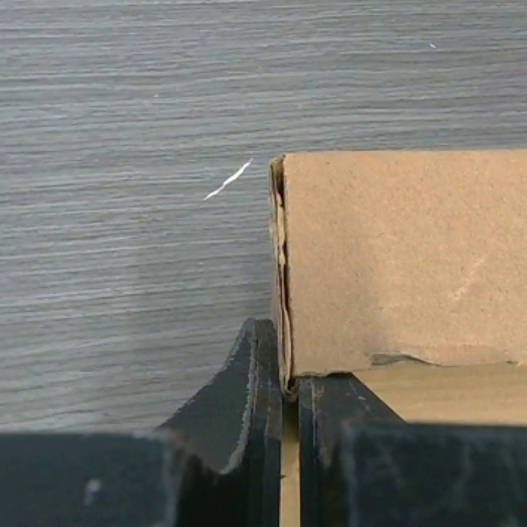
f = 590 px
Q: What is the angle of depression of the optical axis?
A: 69°
